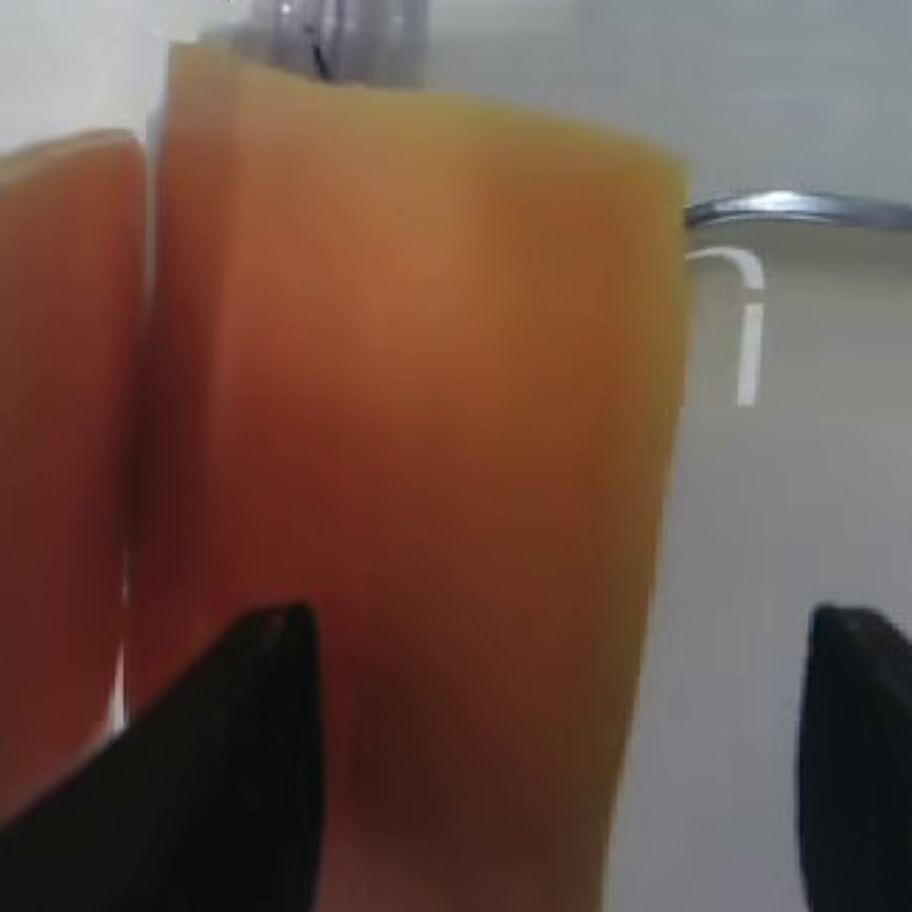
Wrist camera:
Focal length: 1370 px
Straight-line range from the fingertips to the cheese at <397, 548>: 2 centimeters.
